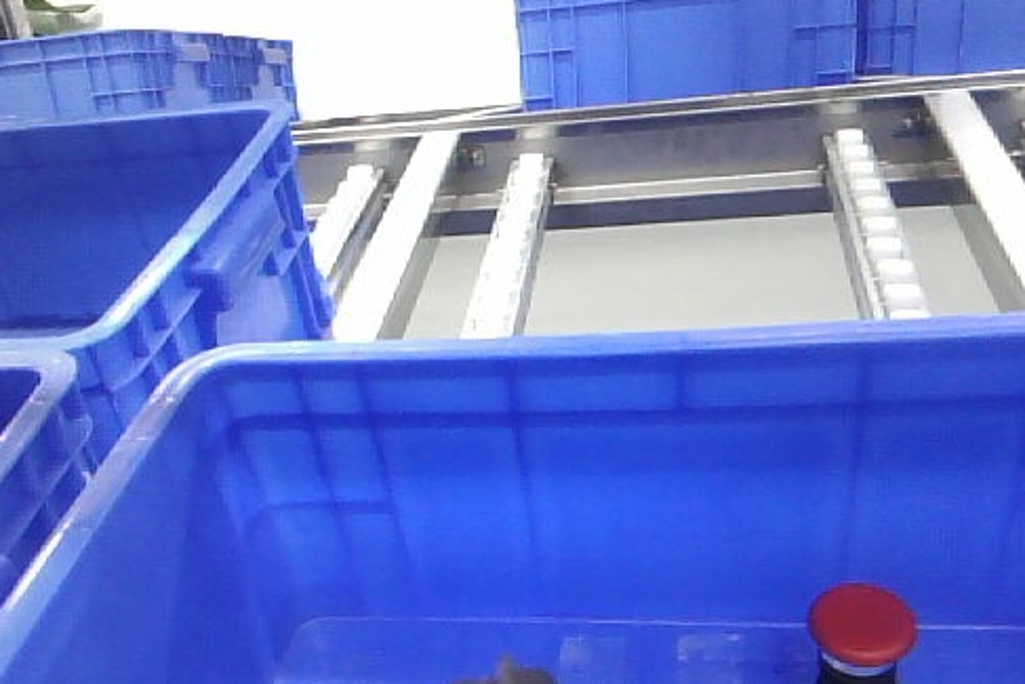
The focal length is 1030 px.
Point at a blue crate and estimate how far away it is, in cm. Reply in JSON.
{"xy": [87, 74], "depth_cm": 148.6}
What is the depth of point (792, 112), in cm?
101.2
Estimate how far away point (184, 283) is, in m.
0.553
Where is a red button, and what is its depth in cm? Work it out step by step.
Pixel: (861, 621)
Opposite edges: (811, 625), (916, 625)
Apparent size = 916 - 811 = 105 px
Actual size ≈ 3.8 cm
Depth = focal length * actual size / apparent size = 1030 * 3.8 / 105 = 37.3 cm
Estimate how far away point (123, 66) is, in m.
1.475
